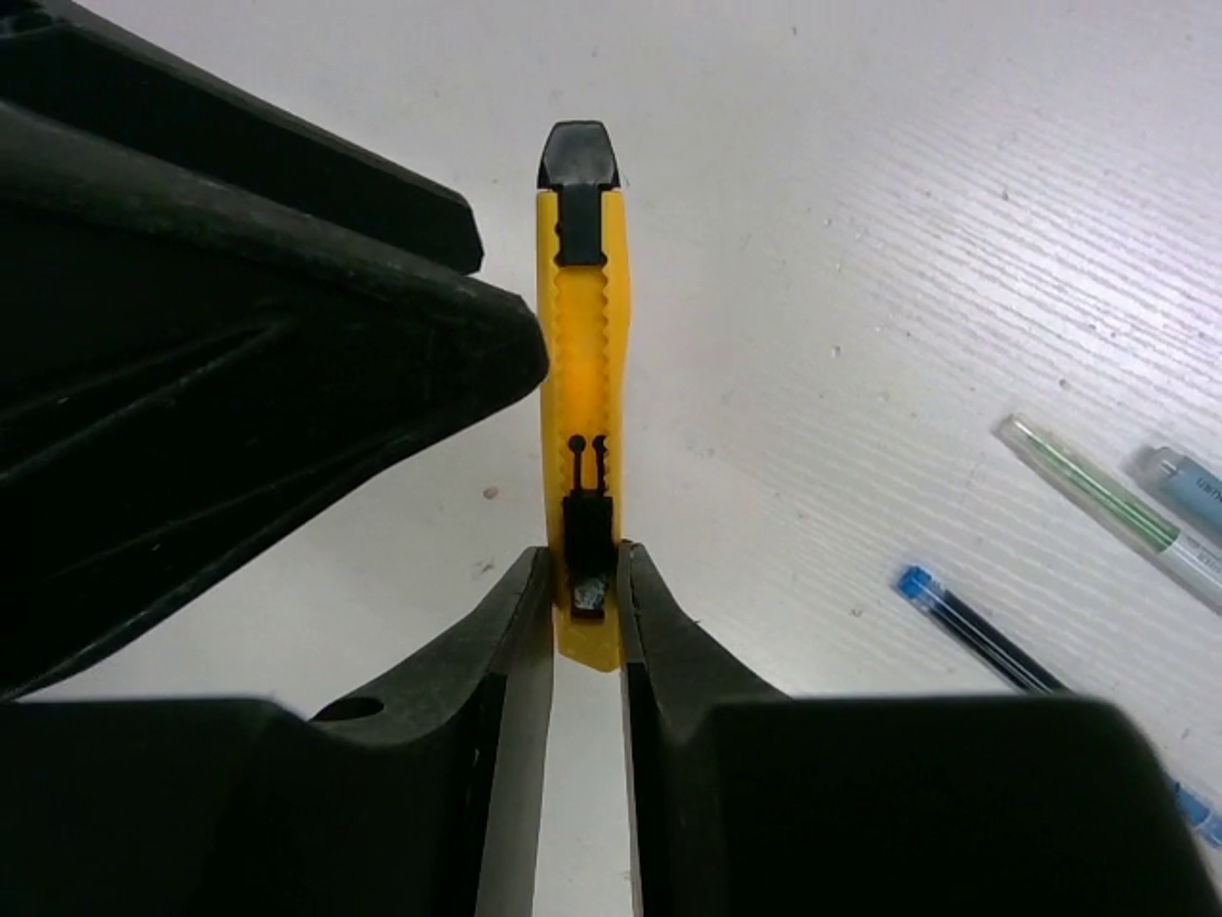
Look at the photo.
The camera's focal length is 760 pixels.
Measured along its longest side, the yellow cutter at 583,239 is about 0.10 meters.
